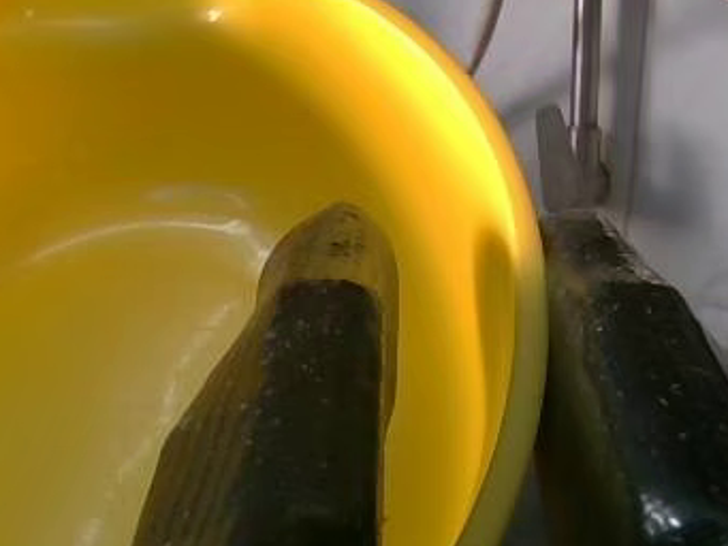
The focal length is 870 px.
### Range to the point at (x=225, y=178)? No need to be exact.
Roughly 16 centimeters from the viewpoint.

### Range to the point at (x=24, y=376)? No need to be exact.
Roughly 15 centimeters from the viewpoint.

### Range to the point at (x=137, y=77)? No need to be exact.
Roughly 15 centimeters from the viewpoint.

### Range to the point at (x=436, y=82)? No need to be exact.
Roughly 10 centimeters from the viewpoint.

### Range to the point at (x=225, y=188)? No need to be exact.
Roughly 16 centimeters from the viewpoint.

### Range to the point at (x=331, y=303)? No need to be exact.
Roughly 7 centimeters from the viewpoint.

